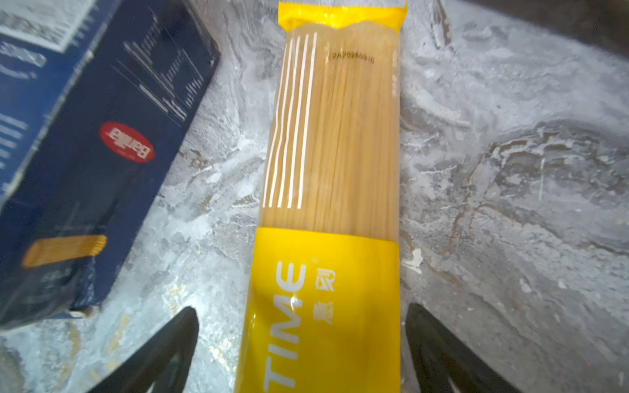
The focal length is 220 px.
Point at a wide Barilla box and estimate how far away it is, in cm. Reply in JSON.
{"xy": [108, 67], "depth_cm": 10.5}
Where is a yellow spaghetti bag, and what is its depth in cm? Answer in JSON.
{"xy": [322, 329], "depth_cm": 9.0}
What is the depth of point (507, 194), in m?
0.136
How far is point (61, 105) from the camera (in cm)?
9.3
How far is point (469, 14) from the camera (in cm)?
17.0
